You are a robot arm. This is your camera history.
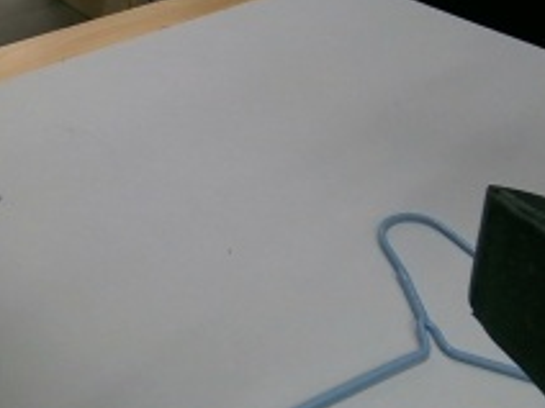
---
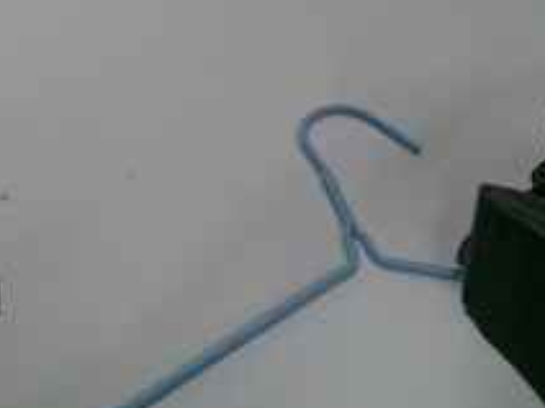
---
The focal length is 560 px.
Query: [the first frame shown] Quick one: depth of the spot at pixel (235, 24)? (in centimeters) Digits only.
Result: 55.8
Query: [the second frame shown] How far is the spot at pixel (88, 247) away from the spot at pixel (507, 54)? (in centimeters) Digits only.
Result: 27.8
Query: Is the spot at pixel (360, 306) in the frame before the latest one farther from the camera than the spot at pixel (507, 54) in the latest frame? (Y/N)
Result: N
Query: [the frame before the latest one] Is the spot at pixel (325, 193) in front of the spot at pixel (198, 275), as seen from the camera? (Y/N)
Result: N
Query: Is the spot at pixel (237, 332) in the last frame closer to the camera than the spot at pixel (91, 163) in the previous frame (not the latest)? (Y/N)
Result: Y
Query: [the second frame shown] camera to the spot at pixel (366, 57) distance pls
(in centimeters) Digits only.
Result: 35.1
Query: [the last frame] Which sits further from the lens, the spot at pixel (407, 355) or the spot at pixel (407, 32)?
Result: spot at pixel (407, 32)
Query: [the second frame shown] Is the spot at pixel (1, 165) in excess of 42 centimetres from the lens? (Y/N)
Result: N
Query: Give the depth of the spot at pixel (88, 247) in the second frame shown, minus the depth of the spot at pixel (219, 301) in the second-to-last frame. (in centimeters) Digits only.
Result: -5.9
